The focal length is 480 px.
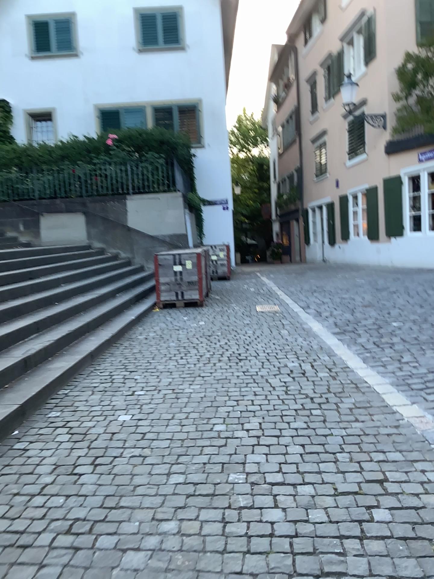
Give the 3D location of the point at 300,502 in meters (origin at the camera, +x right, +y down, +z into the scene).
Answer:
(0.40, 1.03, 2.25)

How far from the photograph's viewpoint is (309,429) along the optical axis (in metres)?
3.07

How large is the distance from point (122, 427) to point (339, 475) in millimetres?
1475

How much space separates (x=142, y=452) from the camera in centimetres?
284

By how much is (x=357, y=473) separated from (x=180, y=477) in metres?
0.92

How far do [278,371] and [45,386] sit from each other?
6.66ft

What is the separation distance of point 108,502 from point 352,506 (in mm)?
1157

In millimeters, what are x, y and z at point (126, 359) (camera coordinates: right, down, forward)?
(-917, 784, 4910)

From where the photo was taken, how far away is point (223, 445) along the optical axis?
290 cm

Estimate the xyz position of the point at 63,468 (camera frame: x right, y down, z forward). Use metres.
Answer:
(-0.86, 1.04, 2.68)

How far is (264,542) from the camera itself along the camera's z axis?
1986 mm

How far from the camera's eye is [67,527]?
7.04 feet

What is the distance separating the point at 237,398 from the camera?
3.74 metres

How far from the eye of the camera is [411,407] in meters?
3.34

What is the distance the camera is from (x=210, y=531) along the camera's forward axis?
207 centimetres

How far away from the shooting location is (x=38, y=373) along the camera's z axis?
13.4 ft
